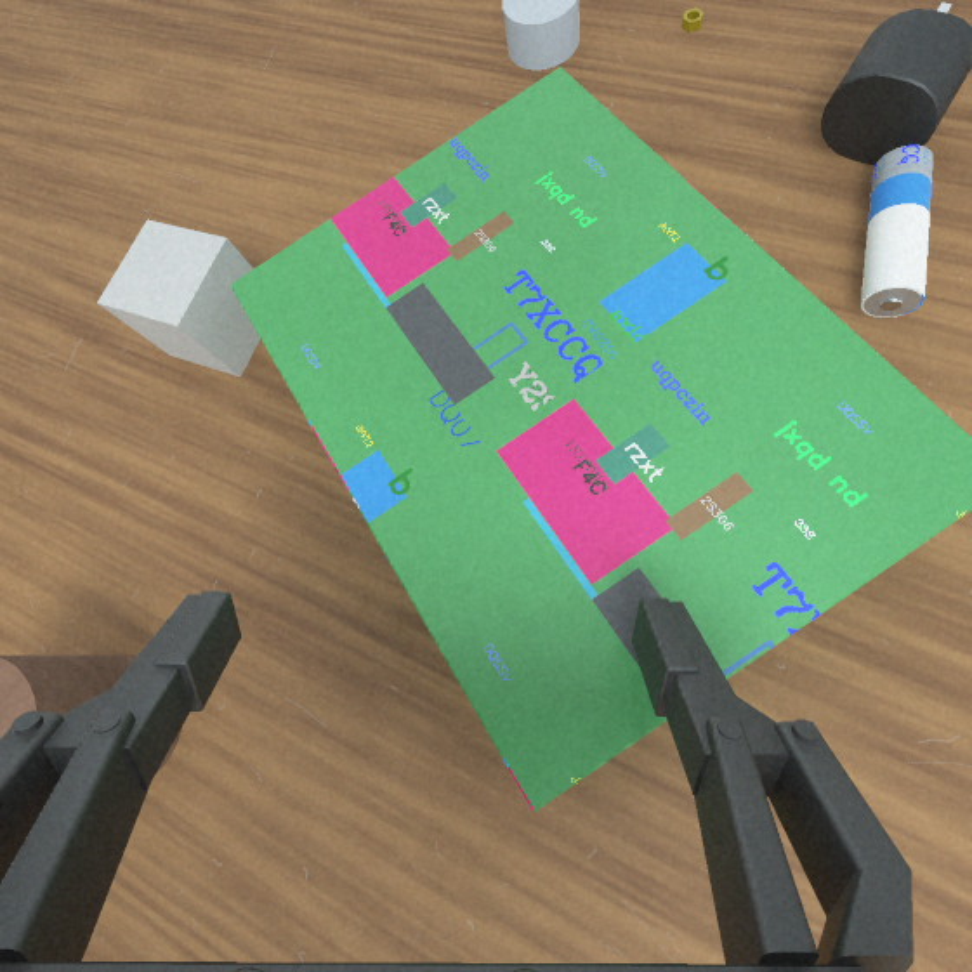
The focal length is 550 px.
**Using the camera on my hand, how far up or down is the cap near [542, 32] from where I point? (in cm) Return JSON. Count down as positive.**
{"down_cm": -17.0}

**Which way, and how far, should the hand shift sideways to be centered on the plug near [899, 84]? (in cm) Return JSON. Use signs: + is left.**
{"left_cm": -18.0}

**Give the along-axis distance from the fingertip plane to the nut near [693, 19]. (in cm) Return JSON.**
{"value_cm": 26.2}

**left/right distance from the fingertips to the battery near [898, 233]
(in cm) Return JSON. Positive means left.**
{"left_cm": -17.9}

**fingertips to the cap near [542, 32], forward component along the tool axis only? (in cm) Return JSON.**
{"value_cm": 25.5}

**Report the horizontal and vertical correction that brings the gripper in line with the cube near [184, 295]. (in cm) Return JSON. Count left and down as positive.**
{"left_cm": 11.8, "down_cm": -5.8}

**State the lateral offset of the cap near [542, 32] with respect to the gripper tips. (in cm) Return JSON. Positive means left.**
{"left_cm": -4.4}

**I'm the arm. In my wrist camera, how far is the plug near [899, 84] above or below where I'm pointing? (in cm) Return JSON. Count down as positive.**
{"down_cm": -13.6}

